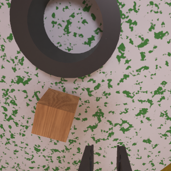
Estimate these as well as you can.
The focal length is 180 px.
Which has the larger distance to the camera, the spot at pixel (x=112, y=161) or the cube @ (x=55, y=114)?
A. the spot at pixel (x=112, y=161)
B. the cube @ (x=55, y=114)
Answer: A.
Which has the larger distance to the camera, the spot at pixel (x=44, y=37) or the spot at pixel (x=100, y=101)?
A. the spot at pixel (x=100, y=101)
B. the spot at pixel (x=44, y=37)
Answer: A.
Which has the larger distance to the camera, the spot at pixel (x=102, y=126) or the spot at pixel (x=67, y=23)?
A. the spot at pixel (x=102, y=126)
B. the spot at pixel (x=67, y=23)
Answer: A.
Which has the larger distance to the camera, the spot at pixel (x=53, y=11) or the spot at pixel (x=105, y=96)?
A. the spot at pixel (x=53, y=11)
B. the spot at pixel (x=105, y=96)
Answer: B.
